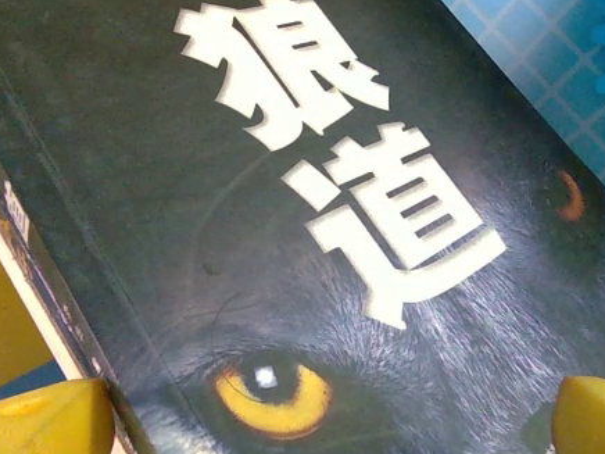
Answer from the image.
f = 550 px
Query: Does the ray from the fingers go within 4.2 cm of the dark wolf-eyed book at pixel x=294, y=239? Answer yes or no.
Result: Yes.
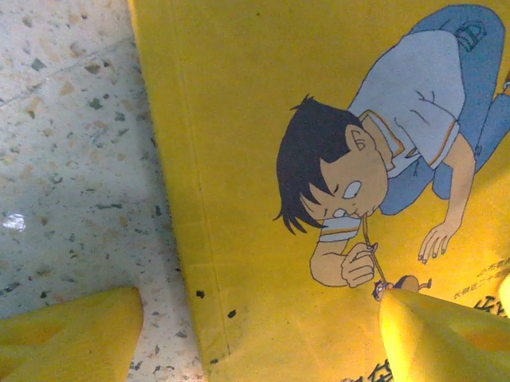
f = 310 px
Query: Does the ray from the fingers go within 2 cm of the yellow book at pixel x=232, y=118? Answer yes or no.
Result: No.
